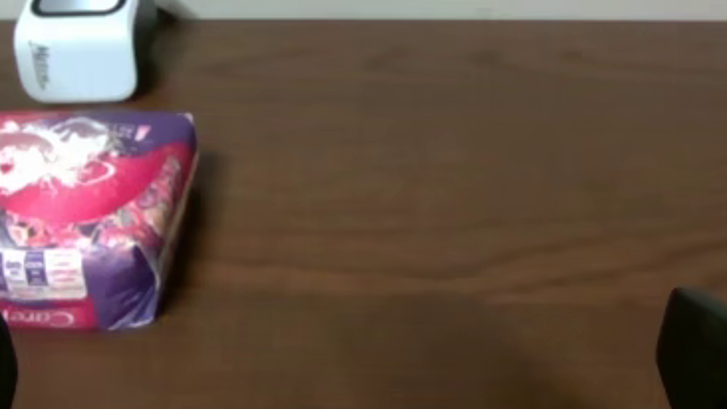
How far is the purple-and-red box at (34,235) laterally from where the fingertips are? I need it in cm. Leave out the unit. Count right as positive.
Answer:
-12.6
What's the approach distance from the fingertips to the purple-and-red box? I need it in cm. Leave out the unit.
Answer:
16.2
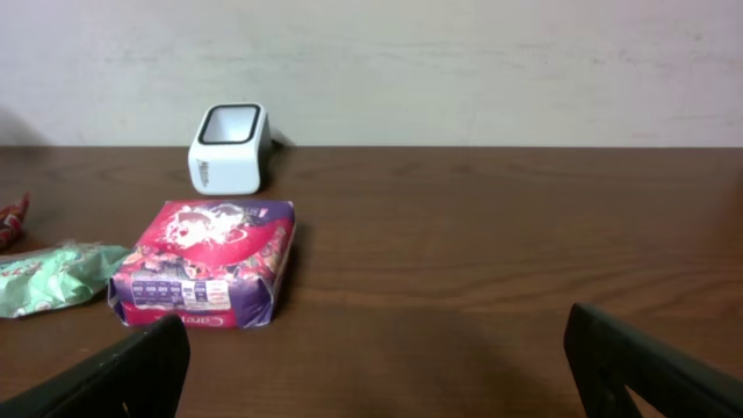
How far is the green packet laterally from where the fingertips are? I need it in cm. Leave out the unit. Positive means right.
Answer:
-25.9
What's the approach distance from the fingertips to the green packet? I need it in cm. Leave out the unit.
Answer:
18.0
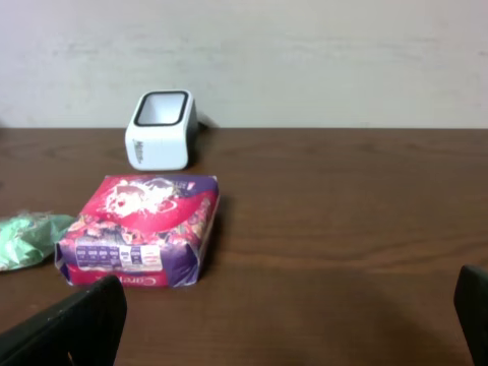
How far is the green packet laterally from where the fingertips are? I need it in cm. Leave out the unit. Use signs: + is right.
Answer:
-25.9
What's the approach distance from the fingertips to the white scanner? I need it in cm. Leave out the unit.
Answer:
37.6
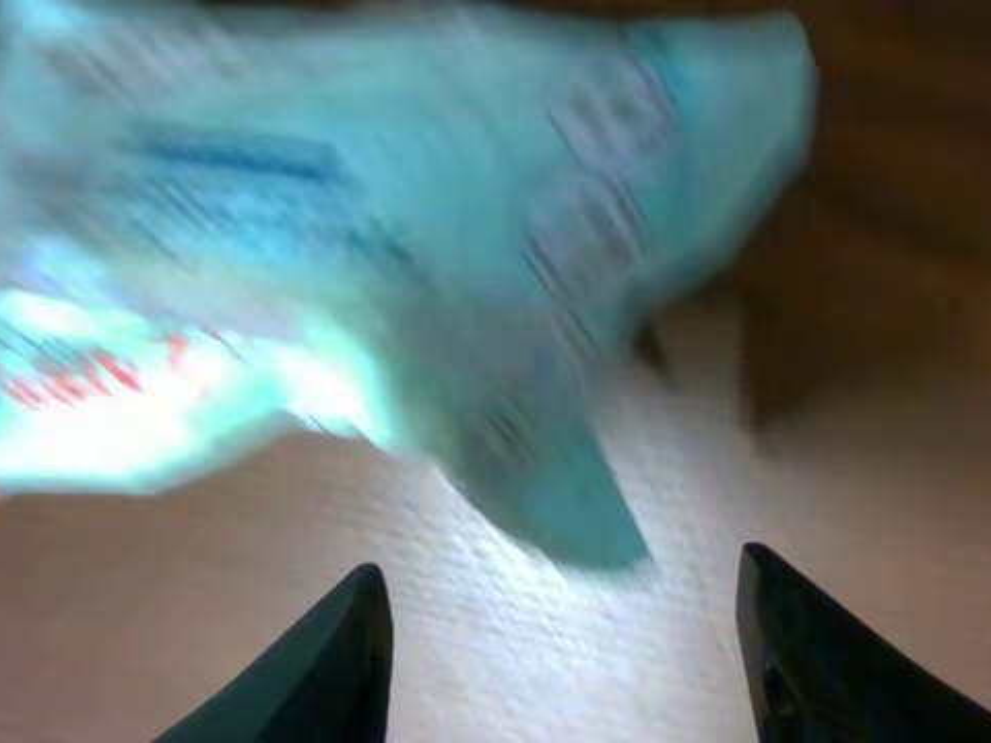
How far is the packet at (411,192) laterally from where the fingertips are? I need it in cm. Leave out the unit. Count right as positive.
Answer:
-1.7
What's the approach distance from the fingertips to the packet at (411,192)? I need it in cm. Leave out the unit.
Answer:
1.4
